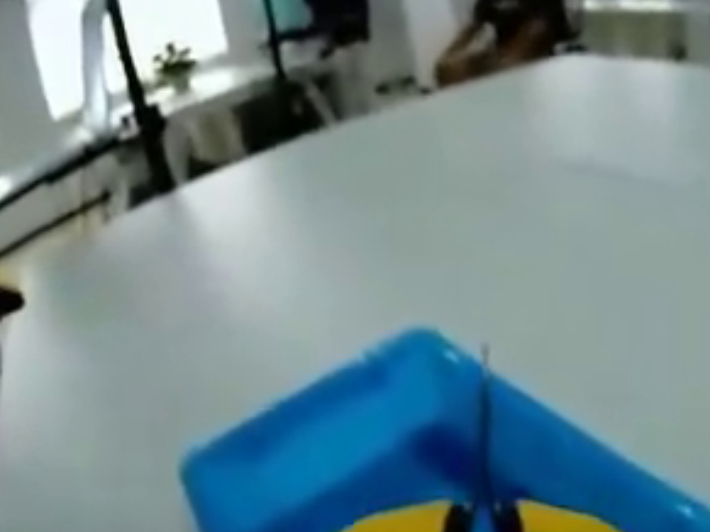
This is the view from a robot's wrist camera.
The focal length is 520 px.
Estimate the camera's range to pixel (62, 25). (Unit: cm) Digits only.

334.3

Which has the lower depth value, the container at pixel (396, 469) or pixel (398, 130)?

container at pixel (396, 469)

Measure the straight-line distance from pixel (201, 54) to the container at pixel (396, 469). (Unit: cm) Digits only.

431.0

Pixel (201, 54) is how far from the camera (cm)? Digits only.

390.2

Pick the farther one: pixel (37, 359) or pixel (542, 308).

pixel (37, 359)

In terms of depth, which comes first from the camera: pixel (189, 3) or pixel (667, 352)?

pixel (667, 352)

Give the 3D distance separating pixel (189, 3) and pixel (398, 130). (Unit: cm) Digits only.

382.7

